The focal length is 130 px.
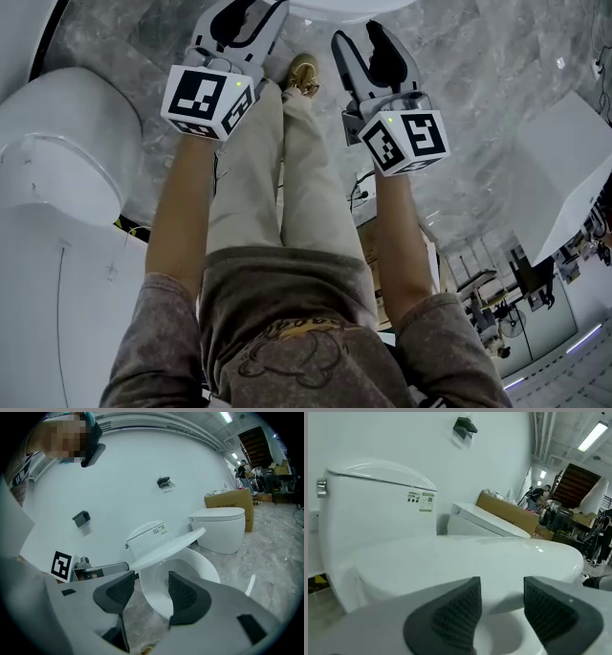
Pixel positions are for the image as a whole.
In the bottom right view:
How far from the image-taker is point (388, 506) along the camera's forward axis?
1.321 ft

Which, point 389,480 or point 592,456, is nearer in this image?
point 389,480

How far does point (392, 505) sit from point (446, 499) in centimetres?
78.1

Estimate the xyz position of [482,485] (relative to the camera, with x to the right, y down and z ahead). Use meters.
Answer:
(0.265, -0.608, 1.606)

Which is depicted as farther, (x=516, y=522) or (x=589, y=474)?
(x=589, y=474)

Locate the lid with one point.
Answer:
(461, 560)

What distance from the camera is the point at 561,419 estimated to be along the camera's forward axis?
64.52 inches

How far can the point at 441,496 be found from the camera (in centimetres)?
107.8

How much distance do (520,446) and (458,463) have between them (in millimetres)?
2017

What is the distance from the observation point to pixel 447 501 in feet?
3.877

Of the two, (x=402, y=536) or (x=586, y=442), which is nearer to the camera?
(x=402, y=536)

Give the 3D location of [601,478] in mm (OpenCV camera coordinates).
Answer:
(4520, -1721, 2461)

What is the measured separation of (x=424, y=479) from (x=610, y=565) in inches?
205.13

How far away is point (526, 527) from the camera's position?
4.739ft

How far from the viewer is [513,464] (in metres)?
2.309

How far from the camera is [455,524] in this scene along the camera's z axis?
109.1 centimetres

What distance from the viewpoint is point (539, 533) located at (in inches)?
143.74

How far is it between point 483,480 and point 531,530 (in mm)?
873
